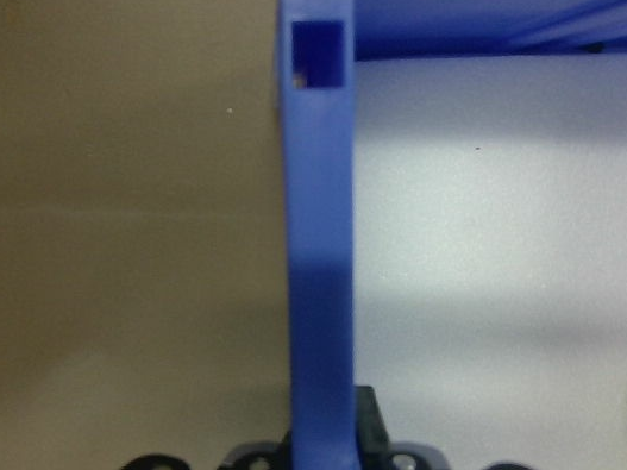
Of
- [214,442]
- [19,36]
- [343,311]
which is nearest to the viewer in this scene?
[343,311]

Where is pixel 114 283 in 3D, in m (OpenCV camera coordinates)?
(-0.079, 0.019, 0.218)

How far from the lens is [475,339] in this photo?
0.225 meters

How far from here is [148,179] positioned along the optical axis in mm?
211

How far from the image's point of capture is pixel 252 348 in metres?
0.225

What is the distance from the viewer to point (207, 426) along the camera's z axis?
230 millimetres

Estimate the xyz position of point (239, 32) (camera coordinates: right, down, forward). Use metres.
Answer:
(-0.028, -0.076, 0.203)

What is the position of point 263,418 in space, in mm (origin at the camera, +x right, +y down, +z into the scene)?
(-21, 76, 231)

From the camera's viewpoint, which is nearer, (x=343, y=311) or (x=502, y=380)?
(x=343, y=311)

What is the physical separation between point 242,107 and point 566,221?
13.4 cm

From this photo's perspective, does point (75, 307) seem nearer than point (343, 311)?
No

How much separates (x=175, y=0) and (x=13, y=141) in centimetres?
8.2

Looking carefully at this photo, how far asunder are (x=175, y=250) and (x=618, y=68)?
182 mm

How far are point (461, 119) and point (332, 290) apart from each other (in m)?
0.136

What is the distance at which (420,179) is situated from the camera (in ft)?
0.692

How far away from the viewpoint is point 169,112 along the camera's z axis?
0.679 ft

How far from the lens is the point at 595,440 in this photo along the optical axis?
9.26 inches

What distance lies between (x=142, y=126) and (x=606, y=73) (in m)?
0.176

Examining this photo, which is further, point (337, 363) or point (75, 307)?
point (75, 307)

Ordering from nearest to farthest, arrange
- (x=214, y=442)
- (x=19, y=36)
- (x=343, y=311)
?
(x=343, y=311)
(x=19, y=36)
(x=214, y=442)

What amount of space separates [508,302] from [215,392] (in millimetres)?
124

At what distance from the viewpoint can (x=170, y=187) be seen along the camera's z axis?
21.2 centimetres

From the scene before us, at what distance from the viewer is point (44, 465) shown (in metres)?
0.231
